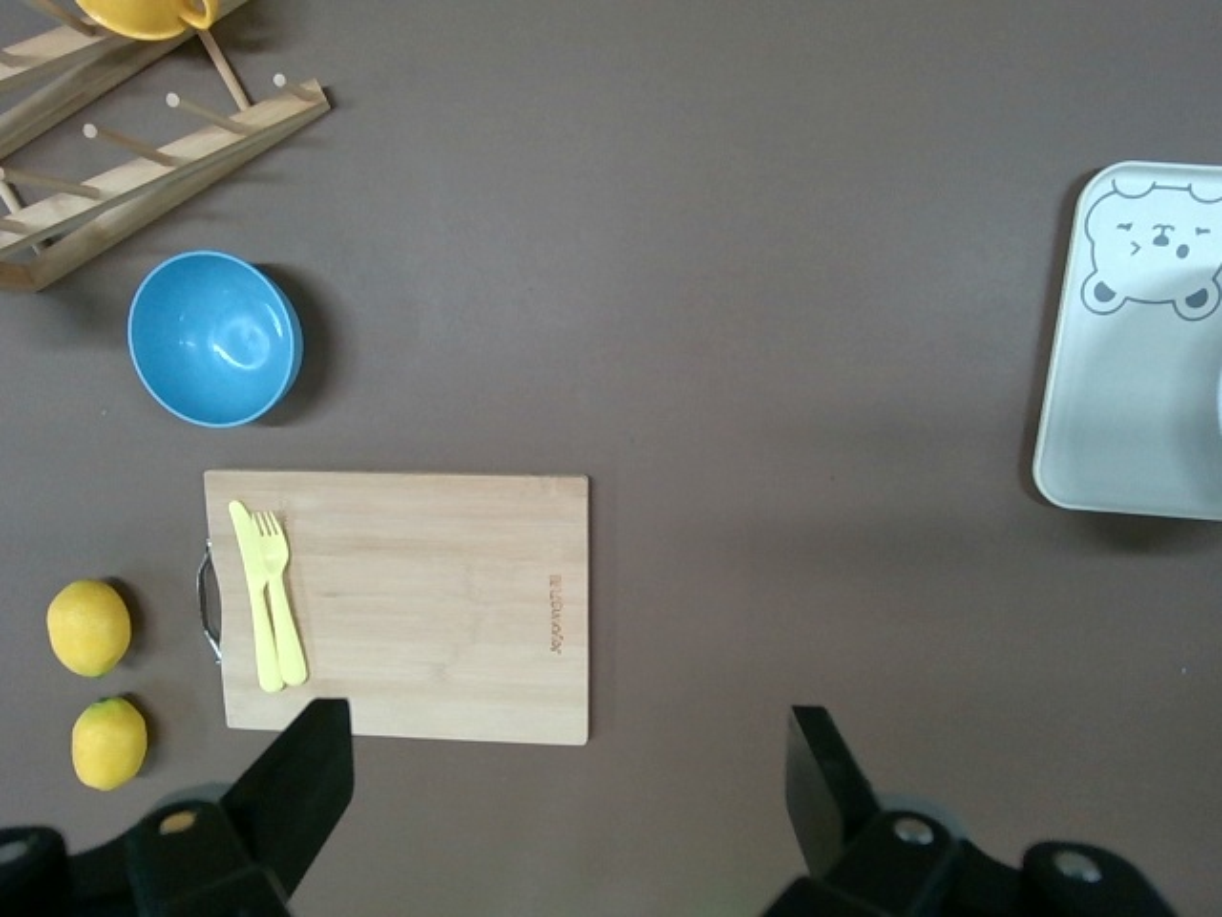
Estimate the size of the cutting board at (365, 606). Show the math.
Real size ~ 32.4 cm
Opposite edges: (222, 604), (586, 610)
Size in pixels = sqrt((586 - 222)**2 + (610 - 604)**2) = 364 px
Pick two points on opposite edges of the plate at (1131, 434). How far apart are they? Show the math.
Real size ~ 27.1 cm
Opposite edges: (1127, 163), (1127, 512)
Size in pixels = 512 - 163 = 349 px
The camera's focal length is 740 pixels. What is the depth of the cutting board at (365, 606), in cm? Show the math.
Depth = focal length * real size / size in pixels = 740 * 32.4 / 364 = 65.9 cm
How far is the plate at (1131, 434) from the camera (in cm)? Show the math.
Depth = focal length * real size / size in pixels = 740 * 27.1 / 349 = 57.5 cm
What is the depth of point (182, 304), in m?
0.589
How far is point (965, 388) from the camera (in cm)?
59.2
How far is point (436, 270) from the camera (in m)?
0.601
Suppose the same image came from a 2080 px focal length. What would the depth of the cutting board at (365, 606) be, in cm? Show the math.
Depth = focal length * real size / size in pixels = 2080 * 32.4 / 364 = 185.1 cm
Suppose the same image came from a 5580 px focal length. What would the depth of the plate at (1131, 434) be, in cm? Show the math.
Depth = focal length * real size / size in pixels = 5580 * 27.1 / 349 = 433.3 cm
